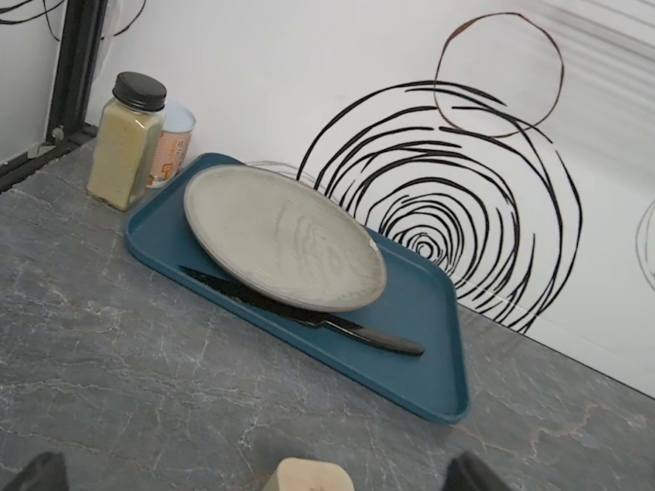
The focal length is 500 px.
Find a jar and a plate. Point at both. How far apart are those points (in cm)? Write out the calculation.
Jar: at (132, 119), depth ≈ 40.2 cm
Plate: at (265, 224), depth ≈ 48.6 cm
Offset in the image plane ≈ 13.9 cm
Depth offset = 48.6 − 40.2 = 8.4 cm
Total distance = √(offset in the image plane² + depth offset²) = √(13.9² + 8.4²) = 16.2 cm
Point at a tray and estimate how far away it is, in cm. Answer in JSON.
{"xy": [427, 384], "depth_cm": 40.1}
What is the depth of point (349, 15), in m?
0.506
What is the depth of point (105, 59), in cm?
57.7
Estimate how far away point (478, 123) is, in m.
0.514
